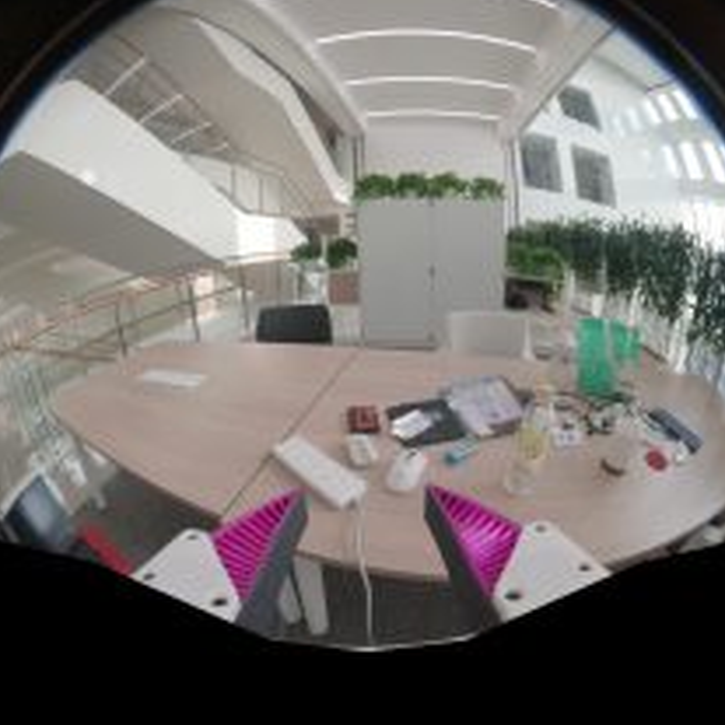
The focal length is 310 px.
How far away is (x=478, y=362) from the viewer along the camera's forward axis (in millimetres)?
1146

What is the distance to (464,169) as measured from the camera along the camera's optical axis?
590.9 cm

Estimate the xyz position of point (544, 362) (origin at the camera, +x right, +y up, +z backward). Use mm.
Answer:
(766, 6, -1131)

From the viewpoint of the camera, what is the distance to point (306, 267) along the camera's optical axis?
3.339 m

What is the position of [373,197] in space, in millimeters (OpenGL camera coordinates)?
(103, 1729, -2889)

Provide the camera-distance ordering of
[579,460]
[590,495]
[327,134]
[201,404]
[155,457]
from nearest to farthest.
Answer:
[590,495]
[579,460]
[155,457]
[201,404]
[327,134]

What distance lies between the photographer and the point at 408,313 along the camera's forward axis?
10.500 feet

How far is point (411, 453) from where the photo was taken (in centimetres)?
60.8

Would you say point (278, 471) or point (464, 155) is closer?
point (278, 471)

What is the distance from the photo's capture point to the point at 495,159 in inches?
217.90

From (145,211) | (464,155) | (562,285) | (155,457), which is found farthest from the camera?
(464,155)

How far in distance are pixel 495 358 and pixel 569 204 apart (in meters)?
6.595

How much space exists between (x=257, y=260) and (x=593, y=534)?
488.5cm

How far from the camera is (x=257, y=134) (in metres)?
4.299

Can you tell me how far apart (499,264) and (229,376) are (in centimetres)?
275.9

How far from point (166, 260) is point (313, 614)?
13.904 feet

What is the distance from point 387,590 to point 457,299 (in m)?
2.724

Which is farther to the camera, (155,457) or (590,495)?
(155,457)

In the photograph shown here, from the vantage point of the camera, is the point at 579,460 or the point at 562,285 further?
the point at 562,285

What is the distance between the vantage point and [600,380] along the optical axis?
2.634 ft

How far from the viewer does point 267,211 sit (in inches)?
188.75

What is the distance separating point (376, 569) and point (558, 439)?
0.562 meters

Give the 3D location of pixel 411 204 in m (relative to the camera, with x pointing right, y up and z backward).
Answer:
(0.490, 1.608, -2.803)
